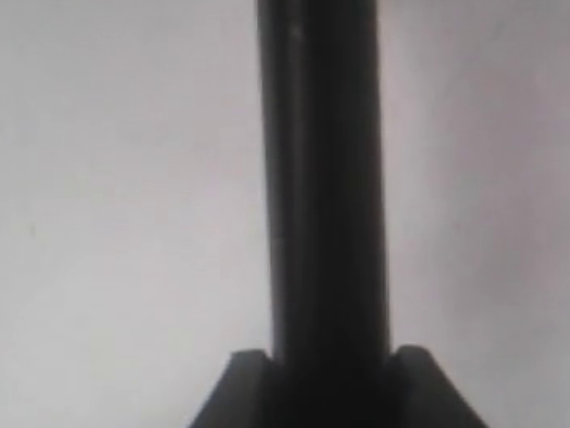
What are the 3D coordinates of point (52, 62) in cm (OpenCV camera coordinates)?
(-3.4, -2.2, 12.2)

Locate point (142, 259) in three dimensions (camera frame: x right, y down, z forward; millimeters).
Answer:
(-25, 8, 140)

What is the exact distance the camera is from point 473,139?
0.428ft

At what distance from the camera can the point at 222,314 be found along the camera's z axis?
146mm

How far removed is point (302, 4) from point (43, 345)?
0.084 metres

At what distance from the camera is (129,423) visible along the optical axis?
158 mm

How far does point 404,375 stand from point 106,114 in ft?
0.198

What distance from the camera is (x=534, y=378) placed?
0.509ft

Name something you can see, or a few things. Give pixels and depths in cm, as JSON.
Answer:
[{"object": "knife handle", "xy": [321, 212], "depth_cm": 10.1}]

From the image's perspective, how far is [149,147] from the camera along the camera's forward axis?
0.129 meters

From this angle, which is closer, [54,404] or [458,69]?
[458,69]

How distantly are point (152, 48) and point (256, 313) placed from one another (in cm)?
5.1

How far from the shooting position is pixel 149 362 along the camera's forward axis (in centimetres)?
15.0

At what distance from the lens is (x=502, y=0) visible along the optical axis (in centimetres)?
12.0

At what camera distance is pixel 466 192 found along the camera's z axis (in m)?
0.135

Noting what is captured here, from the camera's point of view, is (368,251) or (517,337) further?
(517,337)

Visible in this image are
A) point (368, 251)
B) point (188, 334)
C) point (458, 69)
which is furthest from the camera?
point (188, 334)

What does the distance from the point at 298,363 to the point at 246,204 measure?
38mm
